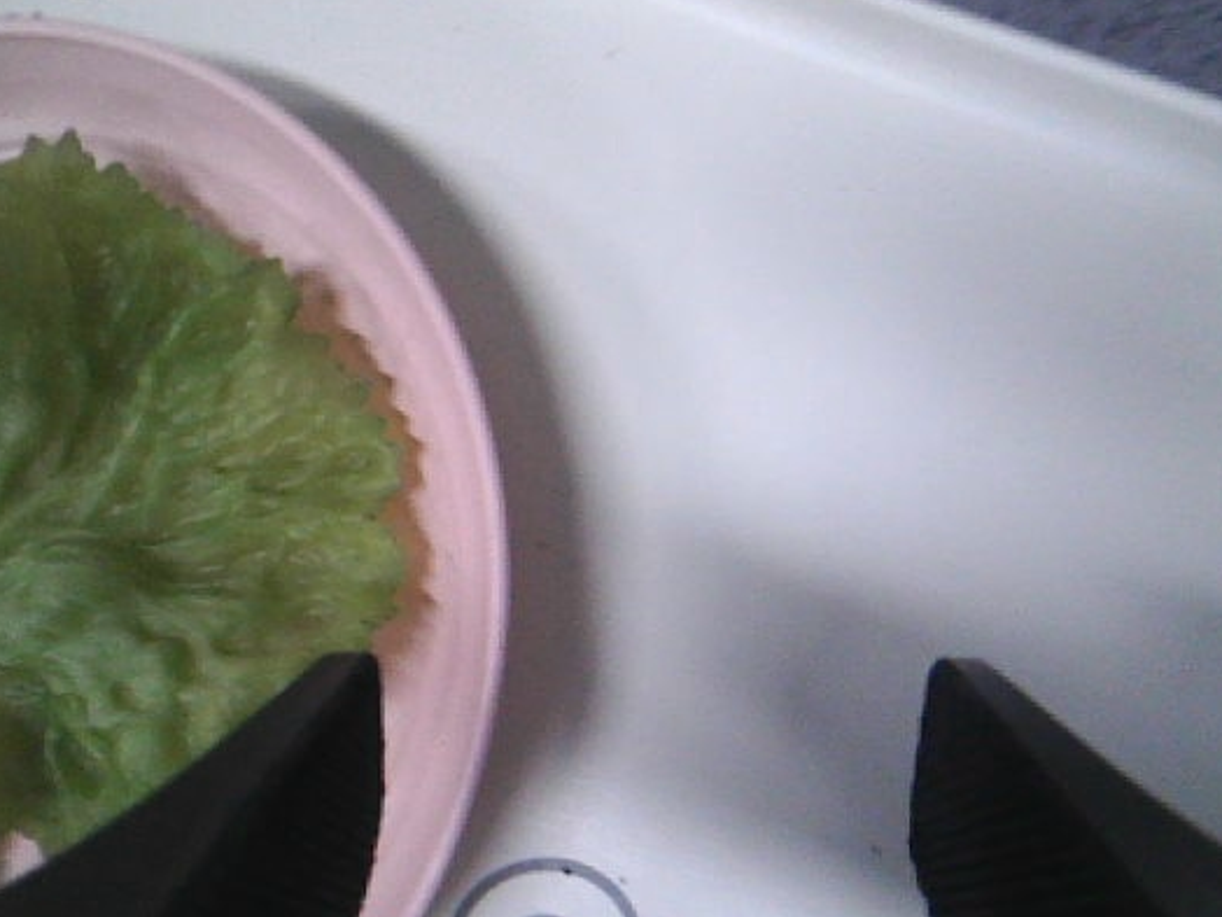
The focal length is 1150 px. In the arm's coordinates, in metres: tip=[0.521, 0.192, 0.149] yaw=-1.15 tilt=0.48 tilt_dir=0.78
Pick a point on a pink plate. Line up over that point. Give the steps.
Pink plate: pixel (152, 110)
Where the gripper would land: (734, 661)
Error right in the picture ≈ -0.114 m
Error up in the picture ≈ 0.103 m
Picture right, in the arm's axes = (cos(yaw), sin(yaw)) = (cos(-1.15), sin(-1.15)) = (0.408, -0.913)
Picture up, in the arm's axes = (-sin(yaw), cos(yaw)) = (0.913, 0.408)
Move = error right × picture right + error up × picture up = -0.114 × (0.408, -0.913) + 0.103 × (0.913, 0.408) = (0.048, 0.146) m
New position = tip + move = (0.521, 0.192) + (0.048, 0.146) = (0.569, 0.338) m
Distance to move = √(0.048² + 0.146²) = 0.154 m
Lined up before moving (within 0.02 m)? 0.154 ≥ 0.02, so no
